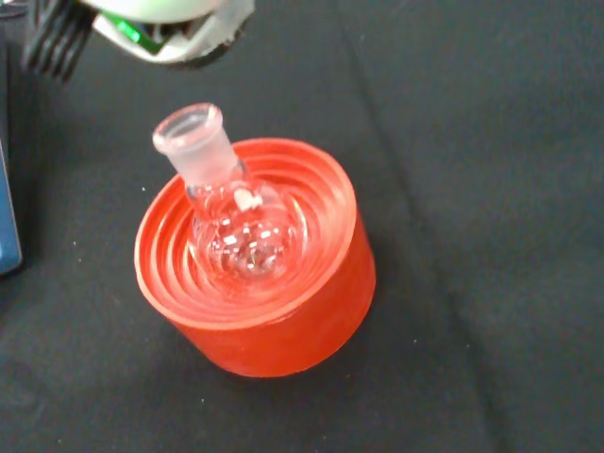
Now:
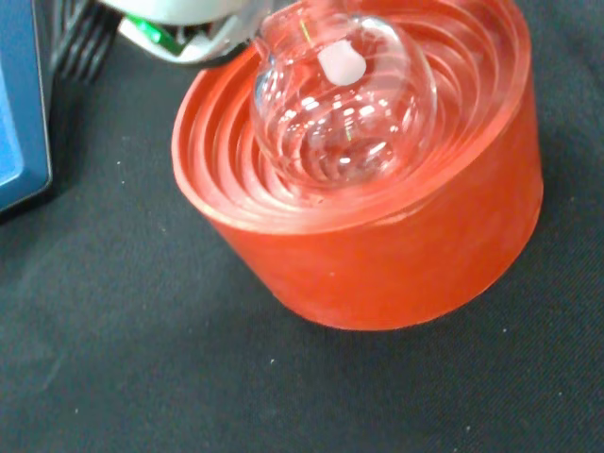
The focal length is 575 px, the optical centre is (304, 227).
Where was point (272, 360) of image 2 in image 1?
[202, 400]
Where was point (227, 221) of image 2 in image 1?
[175, 318]
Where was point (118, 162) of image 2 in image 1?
[74, 242]
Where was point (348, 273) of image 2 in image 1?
[252, 347]
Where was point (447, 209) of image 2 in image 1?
[309, 312]
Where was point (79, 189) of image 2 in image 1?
[43, 265]
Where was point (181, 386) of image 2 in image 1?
[138, 420]
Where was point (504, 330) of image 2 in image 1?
[348, 375]
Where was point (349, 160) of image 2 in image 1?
[253, 266]
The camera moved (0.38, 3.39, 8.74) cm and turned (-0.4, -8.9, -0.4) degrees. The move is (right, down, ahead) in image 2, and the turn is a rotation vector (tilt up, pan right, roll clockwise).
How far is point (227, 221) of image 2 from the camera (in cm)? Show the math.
Match in image 1: (175, 318)
Lens distortion: small
Corrected for the turn = (175, 318) rotated by (0.4, 8.9, 0.4) degrees = (266, 311)
Parallax in y = 311 − 221 = 90 px
Pixels from centre = 311 − 227 = 84 px
Depth = (focal length × move down − pixels from centre × move ahead) / parallax = (575 × 3.39 − 84 × 8.74) / 90 = (1949.25 − 734.16) / 90 = 1215.09 / 90 = 13.5 cm
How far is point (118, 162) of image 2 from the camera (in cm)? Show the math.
Match in image 1: (74, 242)
Lens distortion: small
Corrected for the turn = (74, 242) rotated by (0.4, 8.9, 0.4) degrees = (172, 236)
Parallax in y = 236 − 162 = 74 px
Pixels from centre = 236 − 227 = 9 px
Depth = (focal length × move down − pixels from centre × move ahead) / parallax = (575 × 3.39 − 9 × 8.74) / 74 = (1949.25 − 78.66) / 74 = 1870.59 / 74 = 25.3 cm
